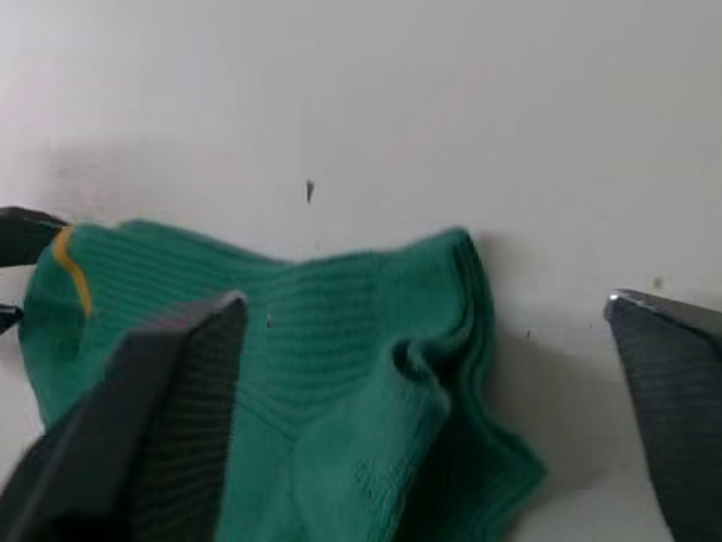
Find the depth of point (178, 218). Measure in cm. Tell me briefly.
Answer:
26.2 cm or so.
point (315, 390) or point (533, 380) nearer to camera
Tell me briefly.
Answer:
The nearer one is point (533, 380).
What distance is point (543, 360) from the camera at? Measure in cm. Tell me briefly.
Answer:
The camera is 13.1 cm from point (543, 360).
